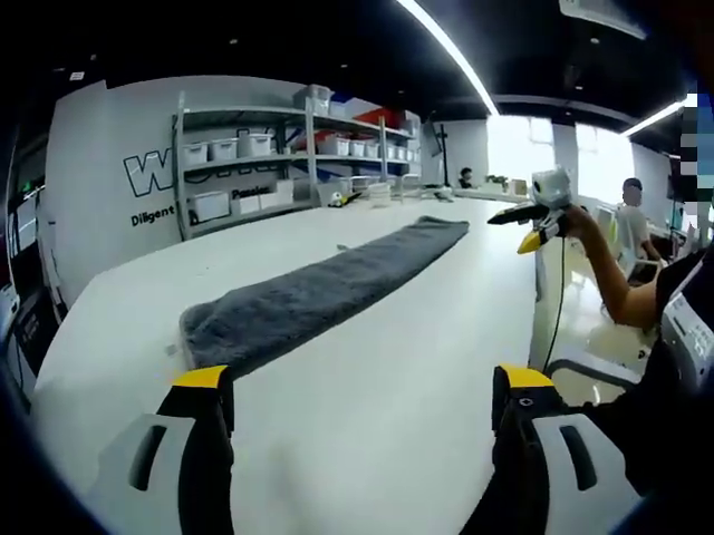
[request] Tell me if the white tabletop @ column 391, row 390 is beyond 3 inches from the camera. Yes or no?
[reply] Yes.
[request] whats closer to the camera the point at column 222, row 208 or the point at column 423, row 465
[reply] The point at column 423, row 465 is closest.
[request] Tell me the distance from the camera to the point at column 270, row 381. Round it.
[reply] I'd say 7 inches.
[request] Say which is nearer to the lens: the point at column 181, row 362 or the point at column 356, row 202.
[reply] That's the point at column 181, row 362.
